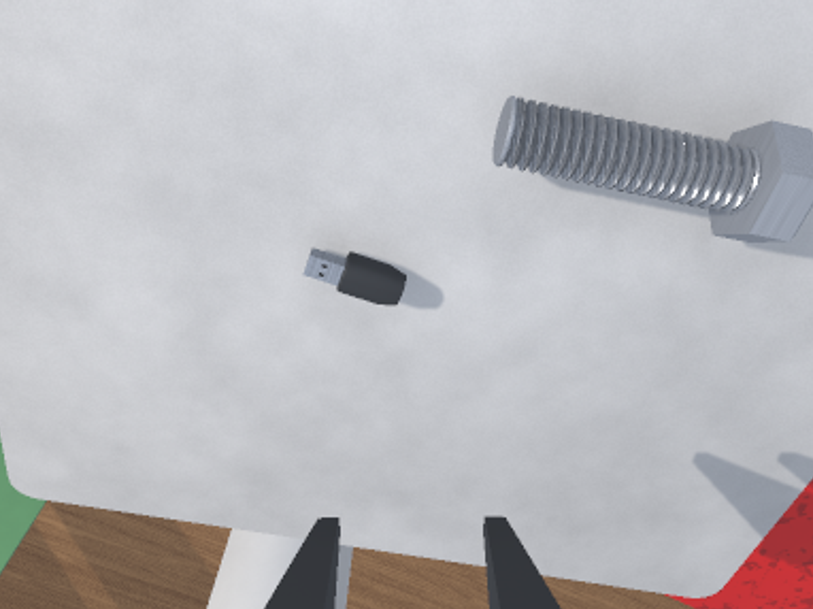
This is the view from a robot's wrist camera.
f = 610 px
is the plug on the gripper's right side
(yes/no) No
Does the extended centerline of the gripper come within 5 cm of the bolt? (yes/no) No
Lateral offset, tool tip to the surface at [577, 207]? 5.4 cm to the right
